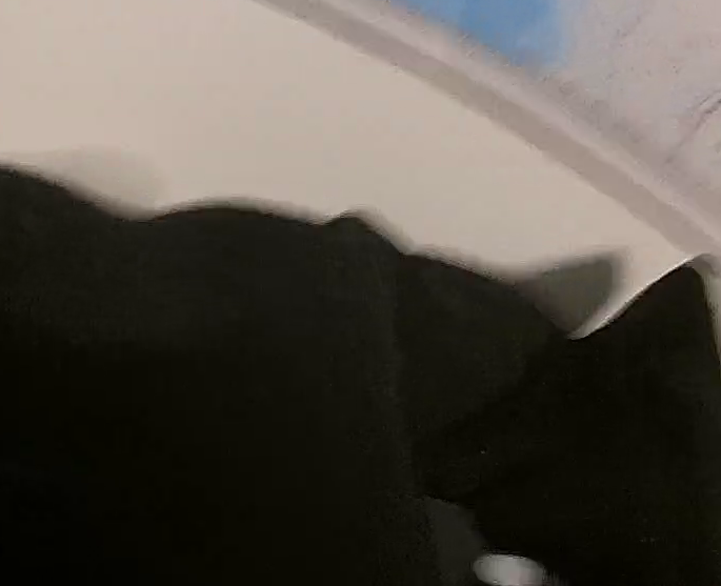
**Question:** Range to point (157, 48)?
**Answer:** Around 24.7 cm

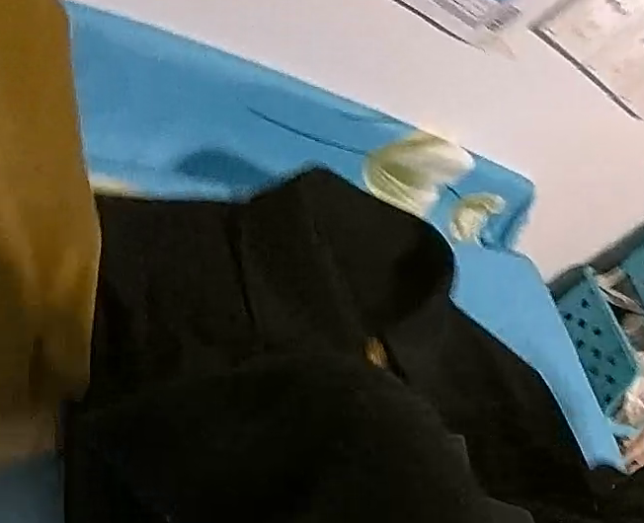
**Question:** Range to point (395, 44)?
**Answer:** Around 43.4 cm

